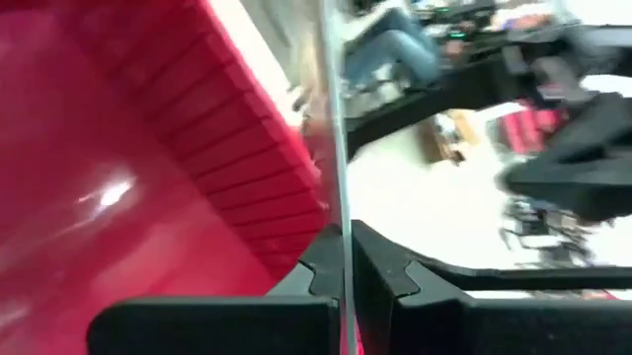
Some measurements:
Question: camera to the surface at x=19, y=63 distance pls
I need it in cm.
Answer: 32.6cm

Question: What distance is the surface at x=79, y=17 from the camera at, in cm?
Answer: 33.7cm

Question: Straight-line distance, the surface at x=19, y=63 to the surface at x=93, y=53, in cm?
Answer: 6.6cm

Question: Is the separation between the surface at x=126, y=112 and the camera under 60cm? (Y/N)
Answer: Y

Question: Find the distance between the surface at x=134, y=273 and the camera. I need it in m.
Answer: 0.368m

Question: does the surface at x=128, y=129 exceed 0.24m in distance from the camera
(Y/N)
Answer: Y

